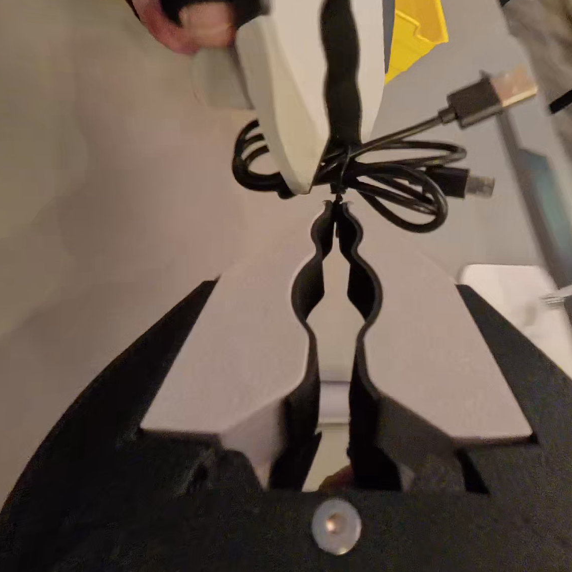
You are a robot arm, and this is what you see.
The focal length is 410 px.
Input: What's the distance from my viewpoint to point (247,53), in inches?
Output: The camera is 4.9 in from point (247,53).
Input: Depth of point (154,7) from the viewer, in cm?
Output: I'd estimate 16.3 cm.
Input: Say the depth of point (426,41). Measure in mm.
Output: Roughly 336 mm.
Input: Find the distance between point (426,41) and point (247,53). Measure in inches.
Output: 11.6 in
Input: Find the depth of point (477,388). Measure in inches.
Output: Somewhere near 2.8 in.
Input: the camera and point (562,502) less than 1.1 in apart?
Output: no
